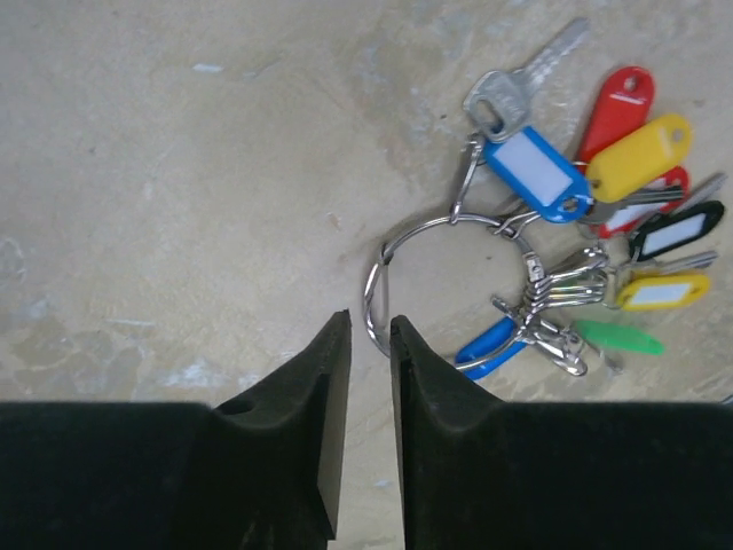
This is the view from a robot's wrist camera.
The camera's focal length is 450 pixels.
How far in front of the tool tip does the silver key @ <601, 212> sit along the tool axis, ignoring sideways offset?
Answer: Around 2.5 in forward.
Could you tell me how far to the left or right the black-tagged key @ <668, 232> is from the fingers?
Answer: It comes to 5.4 in to the right.
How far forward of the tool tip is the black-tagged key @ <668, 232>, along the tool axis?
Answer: Something like 2.5 in.
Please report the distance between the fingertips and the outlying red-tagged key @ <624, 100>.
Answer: 5.3 in, roughly.
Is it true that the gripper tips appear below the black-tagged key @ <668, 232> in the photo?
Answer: Yes.
